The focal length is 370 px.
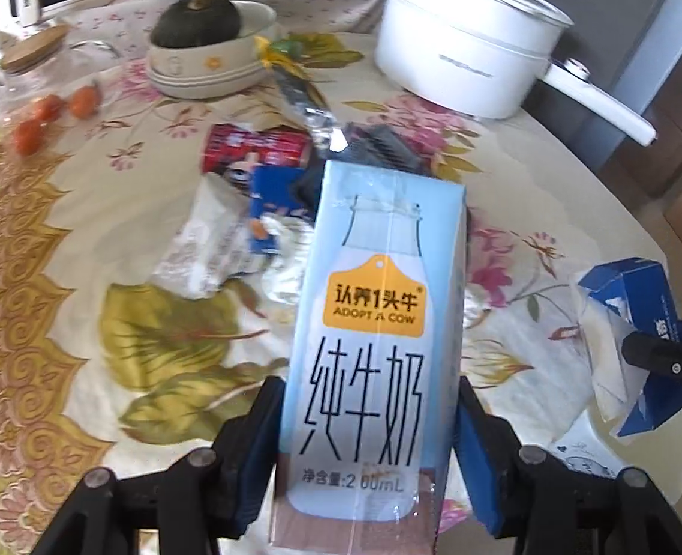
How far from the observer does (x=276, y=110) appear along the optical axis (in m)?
0.362

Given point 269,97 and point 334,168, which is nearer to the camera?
point 334,168

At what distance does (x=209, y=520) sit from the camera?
60mm

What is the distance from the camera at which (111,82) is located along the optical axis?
1.183 feet

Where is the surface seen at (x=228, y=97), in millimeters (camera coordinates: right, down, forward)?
(-129, -203, 367)

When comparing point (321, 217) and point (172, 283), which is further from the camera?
point (172, 283)

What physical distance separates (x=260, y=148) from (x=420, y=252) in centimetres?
20.1

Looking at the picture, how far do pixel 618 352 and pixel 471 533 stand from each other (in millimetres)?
438

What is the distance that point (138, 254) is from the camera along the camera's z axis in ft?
0.819

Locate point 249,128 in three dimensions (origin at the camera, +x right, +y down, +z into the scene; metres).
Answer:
(-0.071, -0.114, 0.261)

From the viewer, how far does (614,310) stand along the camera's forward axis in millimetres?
156

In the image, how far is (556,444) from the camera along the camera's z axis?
213 mm

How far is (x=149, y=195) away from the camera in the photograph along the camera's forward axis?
280 mm

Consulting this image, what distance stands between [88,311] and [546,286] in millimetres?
367

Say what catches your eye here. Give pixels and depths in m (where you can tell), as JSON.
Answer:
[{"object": "glass jar", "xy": [30, 71]}, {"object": "floral cloth", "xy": [81, 275], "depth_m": 0.232}, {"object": "red can", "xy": [255, 149], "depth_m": 0.263}, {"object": "dark squash", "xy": [197, 22], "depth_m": 0.293}, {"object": "long handle", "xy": [601, 103], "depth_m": 0.372}, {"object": "light blue milk carton", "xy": [375, 336], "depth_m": 0.096}]

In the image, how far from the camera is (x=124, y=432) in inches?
7.25

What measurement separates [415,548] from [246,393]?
15.3 cm
